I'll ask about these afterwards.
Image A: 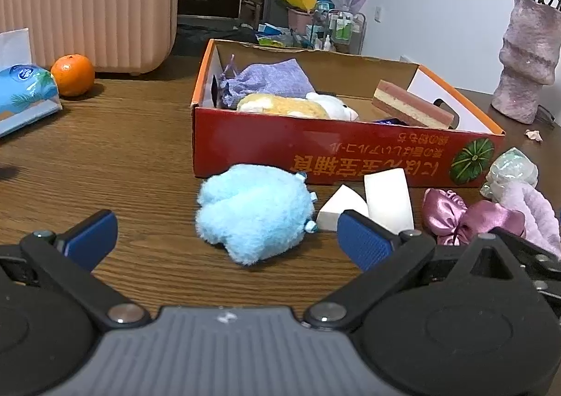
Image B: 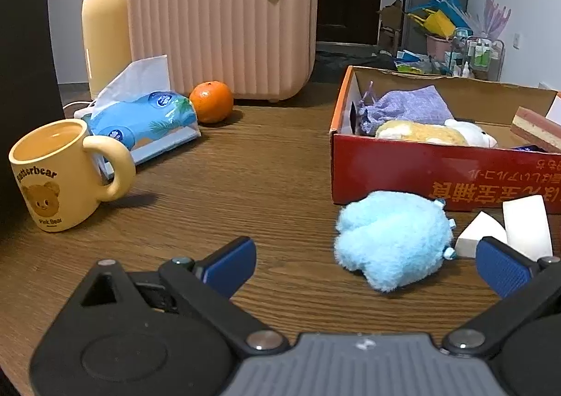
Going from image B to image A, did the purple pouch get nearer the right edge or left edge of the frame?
left edge

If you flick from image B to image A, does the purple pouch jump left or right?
left

